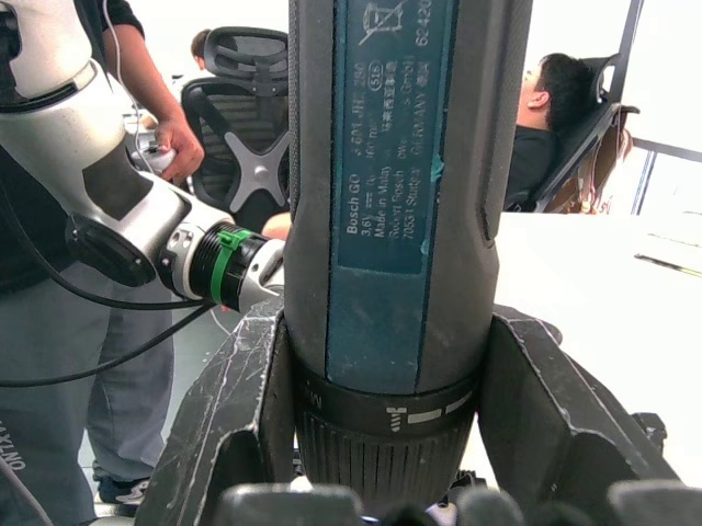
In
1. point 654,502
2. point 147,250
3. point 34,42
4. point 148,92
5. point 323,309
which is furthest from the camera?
point 148,92

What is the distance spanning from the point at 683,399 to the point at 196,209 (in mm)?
357

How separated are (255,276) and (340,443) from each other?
0.195 m

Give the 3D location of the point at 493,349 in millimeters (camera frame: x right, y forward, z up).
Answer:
(26, 79, -16)

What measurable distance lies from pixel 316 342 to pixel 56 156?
23.7 cm

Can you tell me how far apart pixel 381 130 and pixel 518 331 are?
0.135 ft

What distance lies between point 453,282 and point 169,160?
73.7cm

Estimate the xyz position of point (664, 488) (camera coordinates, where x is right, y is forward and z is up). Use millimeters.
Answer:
(36, 50, -26)

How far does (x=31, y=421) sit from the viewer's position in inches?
21.78

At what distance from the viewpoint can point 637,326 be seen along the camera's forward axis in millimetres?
383

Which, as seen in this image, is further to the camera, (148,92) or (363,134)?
(148,92)

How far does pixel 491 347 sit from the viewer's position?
7.9cm

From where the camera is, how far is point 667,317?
39.9 cm

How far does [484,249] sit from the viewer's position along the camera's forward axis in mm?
67

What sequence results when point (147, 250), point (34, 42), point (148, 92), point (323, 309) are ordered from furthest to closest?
1. point (148, 92)
2. point (147, 250)
3. point (34, 42)
4. point (323, 309)

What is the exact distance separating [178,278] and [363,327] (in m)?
0.240

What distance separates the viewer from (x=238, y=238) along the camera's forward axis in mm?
278

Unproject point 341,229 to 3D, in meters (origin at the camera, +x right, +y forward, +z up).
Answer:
(-0.002, 0.065, 0.005)

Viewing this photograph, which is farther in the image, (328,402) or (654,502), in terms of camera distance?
(328,402)

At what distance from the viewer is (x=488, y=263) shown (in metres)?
0.068

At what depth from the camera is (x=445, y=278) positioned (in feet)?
0.216

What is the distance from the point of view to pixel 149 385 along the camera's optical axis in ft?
2.672
